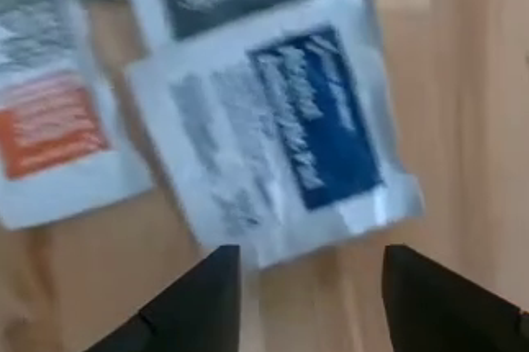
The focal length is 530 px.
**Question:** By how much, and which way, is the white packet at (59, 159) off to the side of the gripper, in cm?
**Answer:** 5.5 cm to the left

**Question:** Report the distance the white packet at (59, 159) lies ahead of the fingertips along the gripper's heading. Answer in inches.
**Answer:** Around 0.4 in

